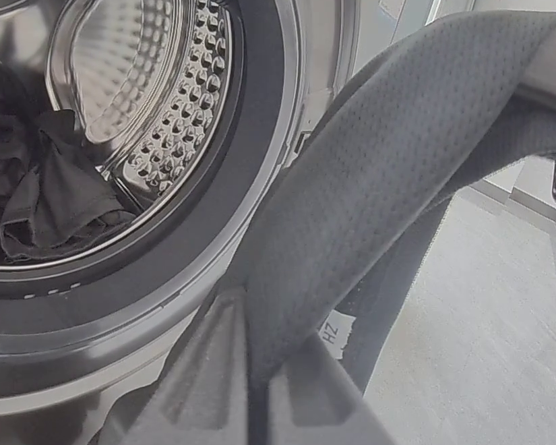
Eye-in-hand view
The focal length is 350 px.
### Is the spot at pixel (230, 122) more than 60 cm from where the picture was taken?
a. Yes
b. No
b

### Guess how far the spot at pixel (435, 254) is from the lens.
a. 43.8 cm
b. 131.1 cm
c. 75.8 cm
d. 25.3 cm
b

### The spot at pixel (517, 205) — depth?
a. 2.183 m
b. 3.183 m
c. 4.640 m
a

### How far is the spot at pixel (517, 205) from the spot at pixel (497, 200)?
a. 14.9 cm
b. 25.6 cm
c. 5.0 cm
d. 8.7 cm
a

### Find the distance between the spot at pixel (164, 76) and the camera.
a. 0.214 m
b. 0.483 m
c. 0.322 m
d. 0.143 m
b

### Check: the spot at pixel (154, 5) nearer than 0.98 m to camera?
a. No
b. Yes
b

